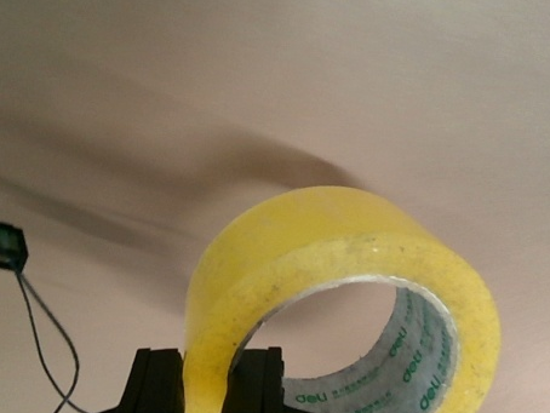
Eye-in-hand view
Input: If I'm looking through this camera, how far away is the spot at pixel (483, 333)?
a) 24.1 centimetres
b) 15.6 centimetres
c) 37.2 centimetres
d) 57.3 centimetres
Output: b)
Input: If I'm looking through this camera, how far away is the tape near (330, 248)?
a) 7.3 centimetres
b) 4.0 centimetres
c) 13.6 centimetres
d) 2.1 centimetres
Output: c)
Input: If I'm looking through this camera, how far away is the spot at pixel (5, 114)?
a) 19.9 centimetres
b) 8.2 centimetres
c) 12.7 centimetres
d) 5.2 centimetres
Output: a)
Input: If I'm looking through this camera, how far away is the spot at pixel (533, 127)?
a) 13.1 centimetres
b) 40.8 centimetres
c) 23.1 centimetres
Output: c)
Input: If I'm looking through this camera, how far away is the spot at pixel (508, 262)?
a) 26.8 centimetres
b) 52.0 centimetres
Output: a)
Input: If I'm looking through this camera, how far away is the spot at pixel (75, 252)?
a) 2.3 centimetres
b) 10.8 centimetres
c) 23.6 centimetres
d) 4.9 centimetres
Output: c)
